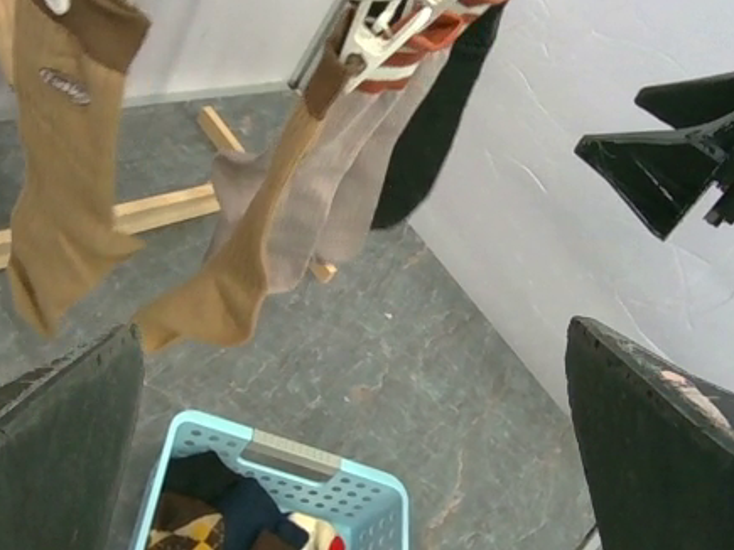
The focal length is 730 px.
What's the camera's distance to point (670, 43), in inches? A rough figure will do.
31
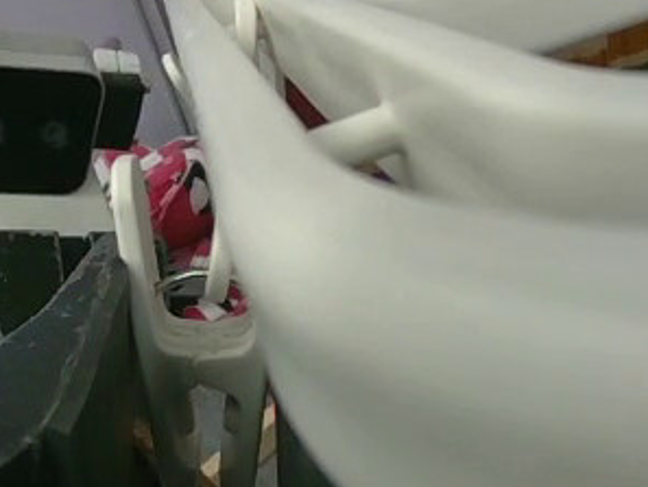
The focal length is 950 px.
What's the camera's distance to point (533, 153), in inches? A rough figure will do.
5
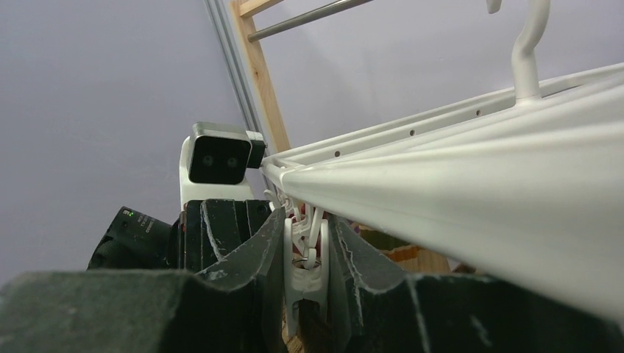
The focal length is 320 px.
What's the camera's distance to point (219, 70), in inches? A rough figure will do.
32
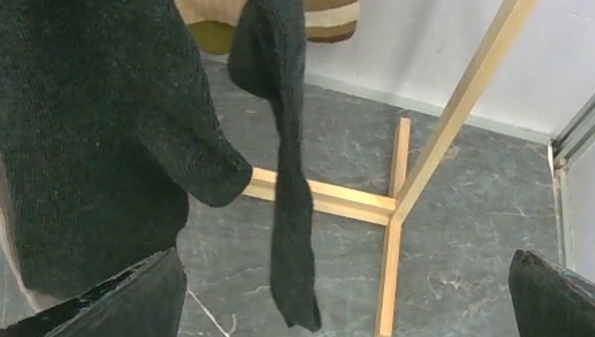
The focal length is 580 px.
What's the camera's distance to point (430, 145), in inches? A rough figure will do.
20
